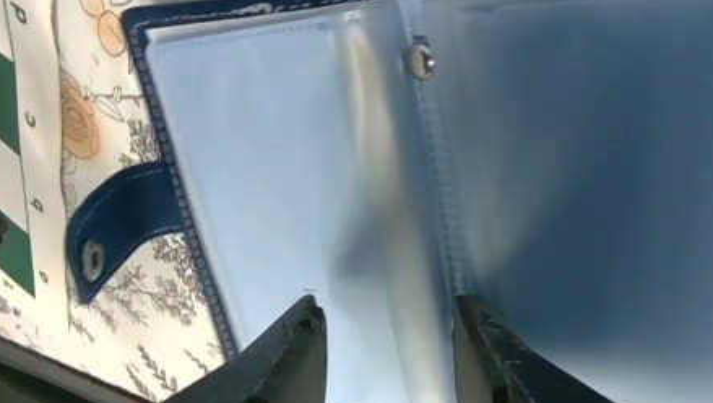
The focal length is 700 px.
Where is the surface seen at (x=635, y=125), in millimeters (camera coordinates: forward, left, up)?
(110, -45, 12)

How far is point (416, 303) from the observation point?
0.148m

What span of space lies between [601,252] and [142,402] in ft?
0.715

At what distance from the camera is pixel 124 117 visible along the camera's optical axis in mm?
201

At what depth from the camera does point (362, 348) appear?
16.4cm

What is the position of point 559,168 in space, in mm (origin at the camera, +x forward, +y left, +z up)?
(120, -35, 6)

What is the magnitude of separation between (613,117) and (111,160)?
0.154 meters

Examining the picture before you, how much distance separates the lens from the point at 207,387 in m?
0.096

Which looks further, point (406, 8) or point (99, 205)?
point (99, 205)

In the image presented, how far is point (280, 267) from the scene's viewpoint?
16.6cm

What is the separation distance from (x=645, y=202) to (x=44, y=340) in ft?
0.896

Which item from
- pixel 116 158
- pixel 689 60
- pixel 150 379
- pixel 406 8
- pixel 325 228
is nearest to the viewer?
pixel 689 60

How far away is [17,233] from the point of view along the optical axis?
0.896 feet

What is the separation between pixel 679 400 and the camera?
0.125 m

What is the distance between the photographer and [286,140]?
0.487ft

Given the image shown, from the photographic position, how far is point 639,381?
128mm

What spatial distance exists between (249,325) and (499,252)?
7.7cm

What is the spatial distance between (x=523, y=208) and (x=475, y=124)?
0.018 meters

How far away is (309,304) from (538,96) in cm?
6.0

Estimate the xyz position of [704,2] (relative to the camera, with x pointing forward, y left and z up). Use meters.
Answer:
(0.098, -0.050, 0.028)

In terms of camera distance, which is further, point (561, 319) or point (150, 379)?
point (150, 379)

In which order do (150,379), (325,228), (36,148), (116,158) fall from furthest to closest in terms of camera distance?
(150,379) > (36,148) > (116,158) > (325,228)
